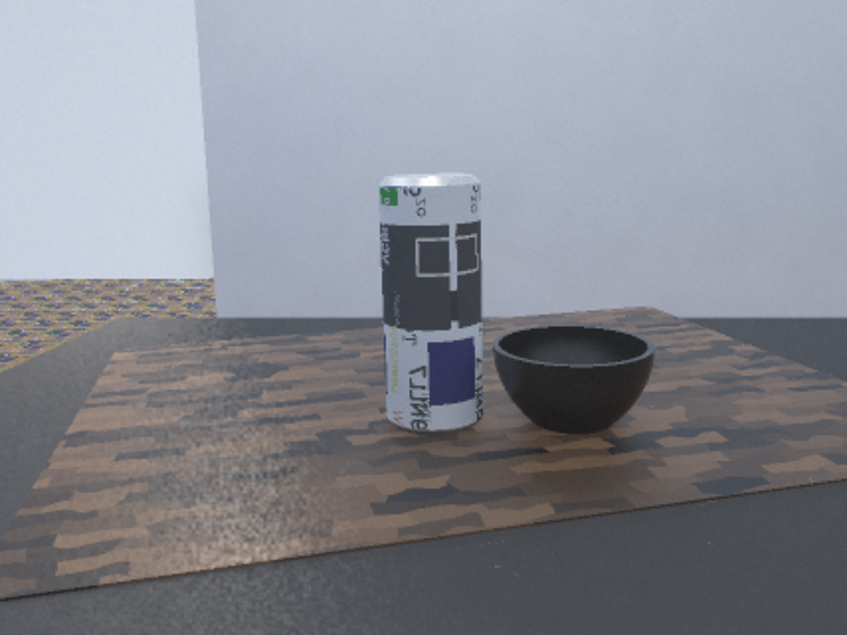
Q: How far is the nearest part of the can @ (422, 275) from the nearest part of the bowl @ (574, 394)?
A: 0.006m.
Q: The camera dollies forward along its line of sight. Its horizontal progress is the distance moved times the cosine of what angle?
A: 13 degrees.
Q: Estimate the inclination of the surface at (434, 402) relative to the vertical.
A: 0 degrees.
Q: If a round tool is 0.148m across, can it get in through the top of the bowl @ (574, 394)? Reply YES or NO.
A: NO.
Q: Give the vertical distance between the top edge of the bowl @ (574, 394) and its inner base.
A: 0.035m.
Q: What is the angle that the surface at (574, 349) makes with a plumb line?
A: 15 degrees.
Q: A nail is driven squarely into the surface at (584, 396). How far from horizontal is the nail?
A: 19 degrees.
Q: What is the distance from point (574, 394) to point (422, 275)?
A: 0.094m.
